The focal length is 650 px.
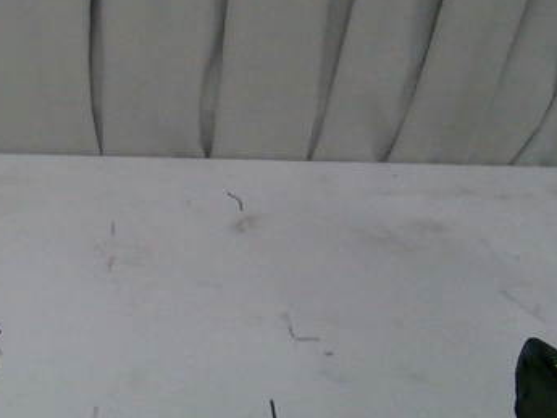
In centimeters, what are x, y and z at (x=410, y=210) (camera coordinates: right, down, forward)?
(12.7, 0.1, 65.1)

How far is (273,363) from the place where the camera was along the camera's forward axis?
0.452 meters

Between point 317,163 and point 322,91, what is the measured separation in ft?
0.287

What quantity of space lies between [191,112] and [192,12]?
0.108 meters

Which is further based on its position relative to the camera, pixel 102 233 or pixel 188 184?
pixel 188 184

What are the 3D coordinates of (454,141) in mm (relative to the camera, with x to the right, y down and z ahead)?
(184, -72, 715)

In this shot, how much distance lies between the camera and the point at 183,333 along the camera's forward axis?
1.531 feet

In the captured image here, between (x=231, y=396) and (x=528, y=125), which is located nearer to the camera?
(x=231, y=396)

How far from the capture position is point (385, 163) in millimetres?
729

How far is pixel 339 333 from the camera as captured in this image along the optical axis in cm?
49.0

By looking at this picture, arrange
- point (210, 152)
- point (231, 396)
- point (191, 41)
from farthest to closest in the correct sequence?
point (210, 152) → point (191, 41) → point (231, 396)

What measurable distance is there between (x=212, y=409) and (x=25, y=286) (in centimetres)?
18.6

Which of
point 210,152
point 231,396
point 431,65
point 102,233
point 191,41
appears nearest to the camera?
point 231,396

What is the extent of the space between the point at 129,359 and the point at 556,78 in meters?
0.508

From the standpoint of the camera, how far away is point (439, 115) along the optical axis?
687 millimetres

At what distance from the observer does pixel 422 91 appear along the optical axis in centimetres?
66.3

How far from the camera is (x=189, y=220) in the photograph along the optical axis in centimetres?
59.1

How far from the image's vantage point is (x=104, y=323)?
463mm

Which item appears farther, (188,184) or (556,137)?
(556,137)

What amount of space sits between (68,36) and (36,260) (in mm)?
212

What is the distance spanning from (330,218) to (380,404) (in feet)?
0.730

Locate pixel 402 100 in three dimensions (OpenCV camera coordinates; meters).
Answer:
(0.124, -0.110, 0.678)

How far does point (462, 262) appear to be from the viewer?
58.8 centimetres
